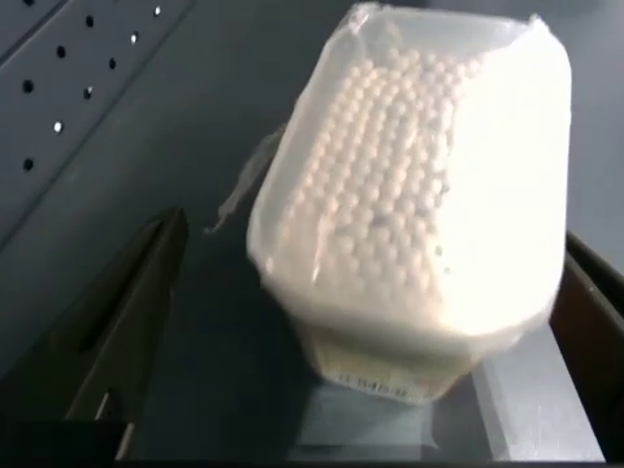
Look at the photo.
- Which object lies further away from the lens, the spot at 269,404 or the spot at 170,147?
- The spot at 170,147
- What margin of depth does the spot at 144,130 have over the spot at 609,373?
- 0.148 m
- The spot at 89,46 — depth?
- 0.221 m
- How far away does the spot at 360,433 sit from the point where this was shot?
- 0.141 m
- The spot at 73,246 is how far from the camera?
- 0.199 m
